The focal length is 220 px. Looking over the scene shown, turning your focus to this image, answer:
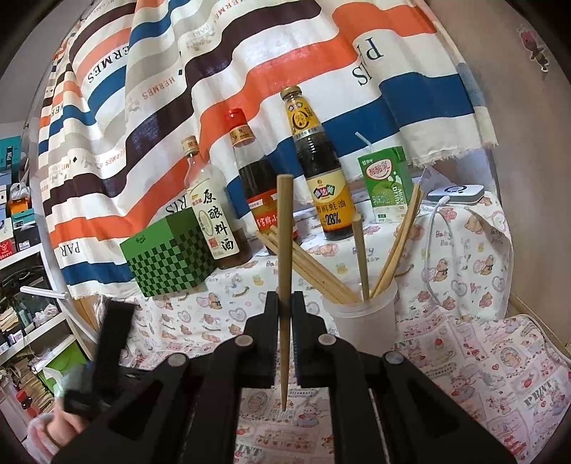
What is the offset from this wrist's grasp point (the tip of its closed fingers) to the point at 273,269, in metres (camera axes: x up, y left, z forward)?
(-0.008, 0.017, 0.204)

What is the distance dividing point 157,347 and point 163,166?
45.6cm

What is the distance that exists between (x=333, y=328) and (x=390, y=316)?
128 millimetres

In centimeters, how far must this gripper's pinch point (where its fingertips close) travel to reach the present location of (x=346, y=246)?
19.2

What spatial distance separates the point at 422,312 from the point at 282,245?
0.307 metres

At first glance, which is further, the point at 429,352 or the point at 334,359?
the point at 429,352

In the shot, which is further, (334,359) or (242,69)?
(242,69)

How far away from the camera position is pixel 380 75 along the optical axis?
0.194m

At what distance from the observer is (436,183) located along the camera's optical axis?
32.3 cm

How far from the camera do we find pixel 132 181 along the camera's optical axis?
38.1cm

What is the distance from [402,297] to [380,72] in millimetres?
323

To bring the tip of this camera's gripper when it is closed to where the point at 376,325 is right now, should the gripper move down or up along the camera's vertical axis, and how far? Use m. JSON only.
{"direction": "down", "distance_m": 0.062}

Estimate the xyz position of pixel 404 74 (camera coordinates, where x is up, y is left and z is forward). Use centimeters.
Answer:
(20.1, -14.6, 17.5)

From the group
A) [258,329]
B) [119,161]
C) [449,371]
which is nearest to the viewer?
[258,329]

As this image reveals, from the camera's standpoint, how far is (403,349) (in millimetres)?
235

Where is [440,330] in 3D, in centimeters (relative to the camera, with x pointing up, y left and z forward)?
(-12.2, -21.2, 22.2)

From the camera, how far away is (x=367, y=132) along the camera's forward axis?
30.1cm

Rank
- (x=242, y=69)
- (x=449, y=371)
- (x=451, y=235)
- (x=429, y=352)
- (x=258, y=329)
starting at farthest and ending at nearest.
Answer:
1. (x=242, y=69)
2. (x=451, y=235)
3. (x=429, y=352)
4. (x=449, y=371)
5. (x=258, y=329)

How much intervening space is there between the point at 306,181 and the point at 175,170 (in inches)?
11.73

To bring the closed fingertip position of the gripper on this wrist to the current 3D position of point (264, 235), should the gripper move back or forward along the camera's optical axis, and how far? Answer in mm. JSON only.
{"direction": "forward", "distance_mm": 159}

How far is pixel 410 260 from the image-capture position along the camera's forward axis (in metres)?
0.279

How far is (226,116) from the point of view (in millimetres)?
315

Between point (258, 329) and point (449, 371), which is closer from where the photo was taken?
point (258, 329)

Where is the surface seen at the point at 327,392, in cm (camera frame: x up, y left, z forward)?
(-18.7, -5.3, 21.9)

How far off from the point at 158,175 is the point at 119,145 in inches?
7.93

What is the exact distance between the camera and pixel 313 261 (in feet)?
0.956

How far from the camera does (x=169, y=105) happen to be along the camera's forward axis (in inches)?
14.30
